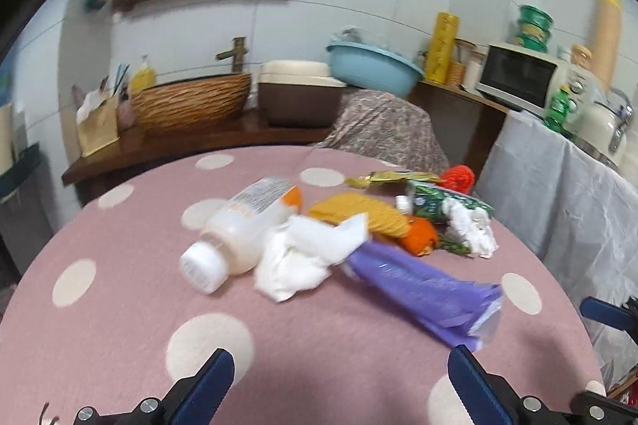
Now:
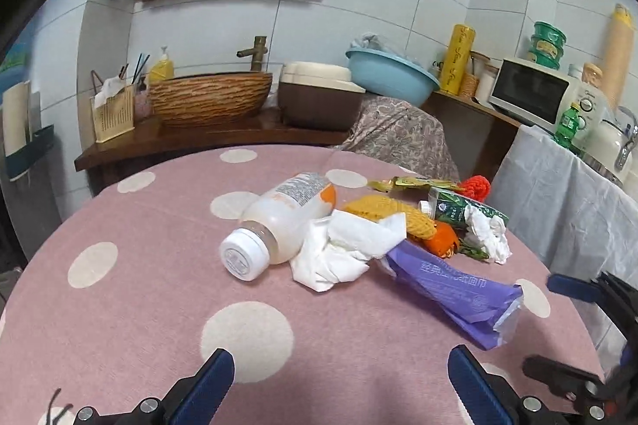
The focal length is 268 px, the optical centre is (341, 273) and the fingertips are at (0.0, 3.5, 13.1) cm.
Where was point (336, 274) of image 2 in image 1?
[295, 282]
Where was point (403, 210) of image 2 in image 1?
[370, 209]
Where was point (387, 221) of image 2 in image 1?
[346, 224]
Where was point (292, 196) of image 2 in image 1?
[249, 204]
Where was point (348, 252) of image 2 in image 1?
[309, 259]
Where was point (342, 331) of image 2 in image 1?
[305, 341]
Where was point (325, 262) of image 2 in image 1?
[285, 270]
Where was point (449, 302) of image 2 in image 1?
[417, 307]
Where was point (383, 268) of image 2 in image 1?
[347, 273]
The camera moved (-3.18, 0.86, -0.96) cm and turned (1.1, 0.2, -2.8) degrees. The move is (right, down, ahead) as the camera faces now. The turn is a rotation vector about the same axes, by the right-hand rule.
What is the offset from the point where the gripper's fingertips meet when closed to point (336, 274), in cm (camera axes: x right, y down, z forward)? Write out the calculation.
Same point in image 1: (295, 282)
Lens distortion: small
Without the rotation = (295, 282) rotated by (-1.1, -0.2, 2.8) degrees = (293, 285)
Shift in x = 293 − 336 = -43 px
Pixels from centre = 293 − 341 = -48 px
Depth = (focal length × move right − pixels from centre × move ahead) / shift = (268 × (-3.18) − (-48) × (-0.96)) / (-43) = (-852.24 − 46.08) / (-43) = -898.32 / (-43) = 20.9 cm
Right of the camera = (x − centre x) × depth / focal length = (336 − 341) × 20.9 / 268 = -0.4 cm
Down from the camera = (y − centre y) × depth / focal length = (274 − 273) × 20.9 / 268 = 0.1 cm
From the fingertips = (right, down, depth) − fingertips = (-0.4, 0.1, 20.9) − (0.0, 3.5, 13.1) = (-0.4, -3.4, 7.8) cm
Would closing now pinch that exact spot? no
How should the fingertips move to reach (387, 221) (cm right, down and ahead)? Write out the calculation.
Same point in image 1: (346, 224)
Lens distortion: small
Without the rotation = (346, 224) rotated by (-1.1, -0.2, 2.8) degrees = (347, 230)
Shift in x = 347 − 387 = -40 px
Pixels from centre = 347 − 341 = 6 px
Depth = (focal length × move right − pixels from centre × move ahead) / shift = (268 × (-3.18) − 6 × (-0.96)) / (-40) = (-852.24 − (-5.76)) / (-40) = -846.48 / (-40) = 21.2 cm
Right of the camera = (x − centre x) × depth / focal length = (387 − 341) × 21.2 / 268 = 3.6 cm
Down from the camera = (y − centre y) × depth / focal length = (221 − 273) × 21.2 / 268 = -4.1 cm
From the fingertips = (right, down, depth) − fingertips = (3.6, -4.1, 21.2) − (0.0, 3.5, 13.1) = (3.6, -7.6, 8.1) cm
Would closing now pinch that exact spot? no
